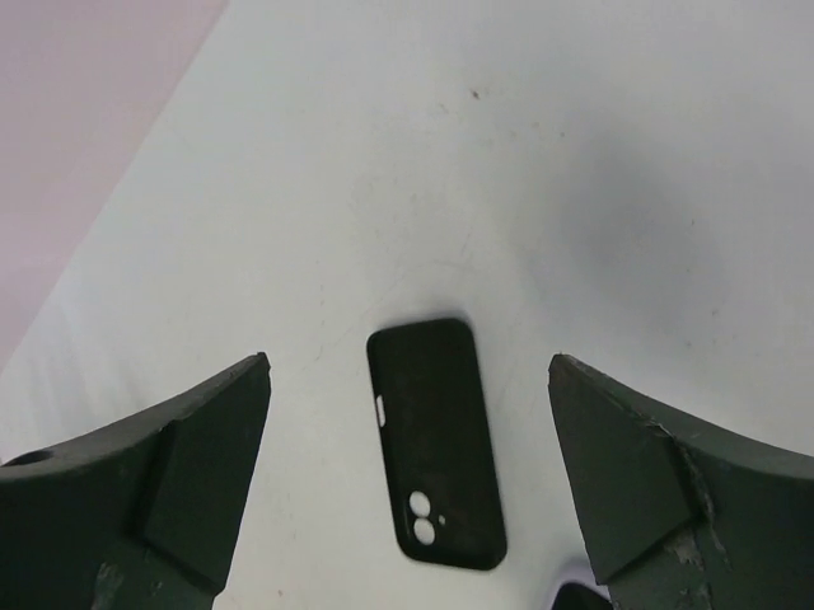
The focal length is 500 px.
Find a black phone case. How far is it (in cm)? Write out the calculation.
Location: (434, 426)
Edge pixels: (416, 323), (456, 566)
Size in pixels = √((456 − 416)² + (566 − 323)²) = 246 px
Actual size ≈ 15.5 cm
Depth = focal length × actual size ÷ size in pixels = 500 × 15.5 ÷ 246 = 31.5 cm
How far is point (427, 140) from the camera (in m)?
0.317
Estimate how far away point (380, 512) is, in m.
0.351
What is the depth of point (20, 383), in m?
0.769
